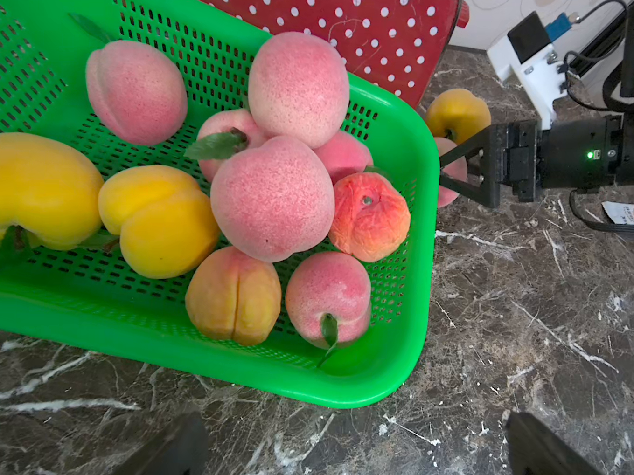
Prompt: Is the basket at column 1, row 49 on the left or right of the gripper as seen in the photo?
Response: Left

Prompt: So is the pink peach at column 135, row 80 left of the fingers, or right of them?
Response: Left

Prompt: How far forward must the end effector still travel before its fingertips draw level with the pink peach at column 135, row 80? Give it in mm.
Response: 219 millimeters

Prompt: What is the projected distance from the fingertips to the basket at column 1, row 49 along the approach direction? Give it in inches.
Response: 8.4 inches

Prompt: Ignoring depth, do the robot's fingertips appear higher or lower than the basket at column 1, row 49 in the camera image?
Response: Lower

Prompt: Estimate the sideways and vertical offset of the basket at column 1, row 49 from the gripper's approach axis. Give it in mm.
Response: 267 millimeters left, then 108 millimeters up

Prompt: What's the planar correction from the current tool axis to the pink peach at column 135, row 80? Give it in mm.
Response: 175 millimeters left, then 88 millimeters up

